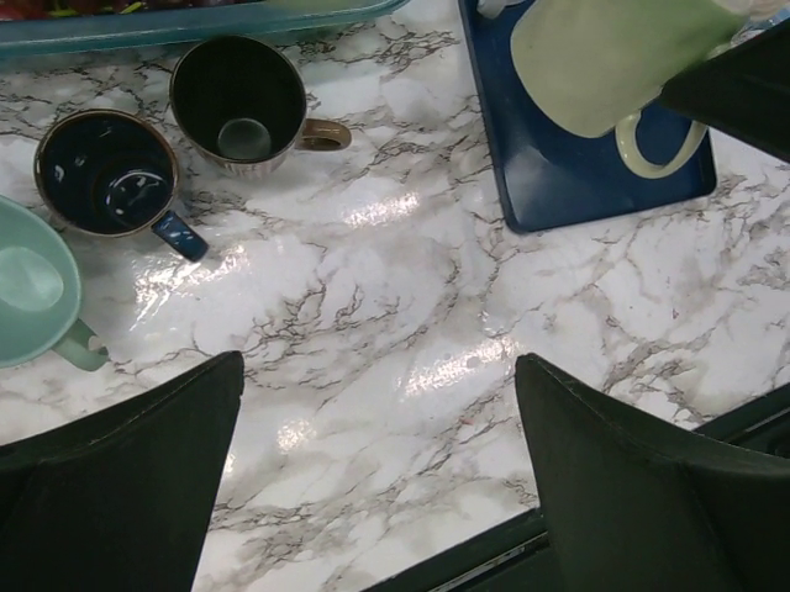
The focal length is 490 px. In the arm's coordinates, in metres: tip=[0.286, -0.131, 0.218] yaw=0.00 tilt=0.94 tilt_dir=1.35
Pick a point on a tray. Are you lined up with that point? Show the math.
Tray: pixel (558, 178)
Going straight down, the gripper lands at: (306, 336)
Error right in the image ~ 0.201 m
Error up in the image ~ 0.127 m
Image right, in the arm's axes = (cos(yaw), sin(yaw)) = (cos(0.00), sin(0.00)) = (1.000, 0.000)
Image up, in the arm's axes = (-sin(yaw), cos(yaw)) = (0.000, 1.000)
Move = error right * image right + error up * image up = 0.201 * (1.000, 0.000) + 0.127 * (0.000, 1.000) = (0.201, 0.127) m
New position = tip + move = (0.286, -0.131) + (0.201, 0.127) = (0.487, -0.004) m
Length of the move = sqrt(0.201**2 + 0.127**2) = 0.238 m
Lined up (within 0.02 m)? 0.238 >= 0.02, so no
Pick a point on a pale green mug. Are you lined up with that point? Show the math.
Pale green mug: pixel (594, 61)
Going straight down, the gripper lands at: (306, 336)
Error right in the image ~ 0.126 m
Error up in the image ~ 0.143 m
Image right, in the arm's axes = (cos(yaw), sin(yaw)) = (cos(0.00), sin(0.00)) = (1.000, 0.000)
Image up, in the arm's axes = (-sin(yaw), cos(yaw)) = (0.000, 1.000)
Move = error right * image right + error up * image up = 0.126 * (1.000, 0.000) + 0.143 * (0.000, 1.000) = (0.126, 0.143) m
New position = tip + move = (0.286, -0.131) + (0.126, 0.143) = (0.412, 0.012) m
Length of the move = sqrt(0.126**2 + 0.143**2) = 0.191 m
Lined up (within 0.02 m)? 0.191 >= 0.02, so no
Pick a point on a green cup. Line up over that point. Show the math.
Green cup: pixel (40, 271)
Going straight down, the gripper lands at: (306, 336)
Error right in the image ~ -0.162 m
Error up in the image ~ 0.042 m
Image right, in the arm's axes = (cos(yaw), sin(yaw)) = (cos(0.00), sin(0.00)) = (1.000, 0.000)
Image up, in the arm's axes = (-sin(yaw), cos(yaw)) = (0.000, 1.000)
Move = error right * image right + error up * image up = -0.162 * (1.000, 0.000) + 0.042 * (0.000, 1.000) = (-0.162, 0.042) m
New position = tip + move = (0.286, -0.131) + (-0.162, 0.042) = (0.124, -0.089) m
Length of the move = sqrt((-0.162)**2 + 0.042**2) = 0.167 m
Lined up before the move (within 0.02 m)? 0.167 >= 0.02, so no
